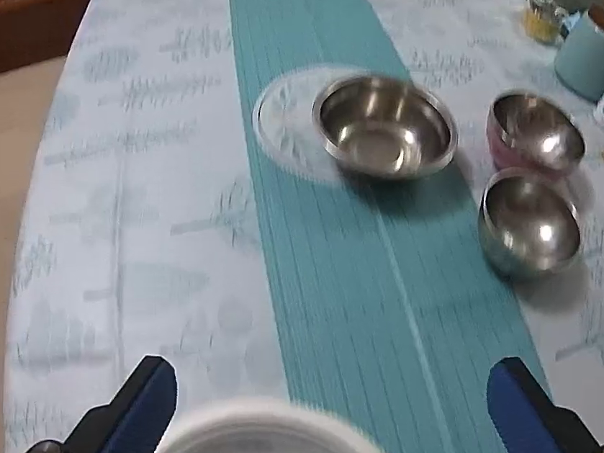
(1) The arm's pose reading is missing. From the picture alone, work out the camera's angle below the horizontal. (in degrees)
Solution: 57 degrees
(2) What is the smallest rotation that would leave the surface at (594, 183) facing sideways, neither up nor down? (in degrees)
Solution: 90 degrees
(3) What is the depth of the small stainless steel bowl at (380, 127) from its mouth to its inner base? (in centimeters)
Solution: 4.8cm
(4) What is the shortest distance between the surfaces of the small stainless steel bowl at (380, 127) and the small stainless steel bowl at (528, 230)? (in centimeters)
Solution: 4.7cm
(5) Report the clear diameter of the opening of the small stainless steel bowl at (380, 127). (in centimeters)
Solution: 13.7cm
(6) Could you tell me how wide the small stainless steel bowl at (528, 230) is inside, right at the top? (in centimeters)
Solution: 10.0cm
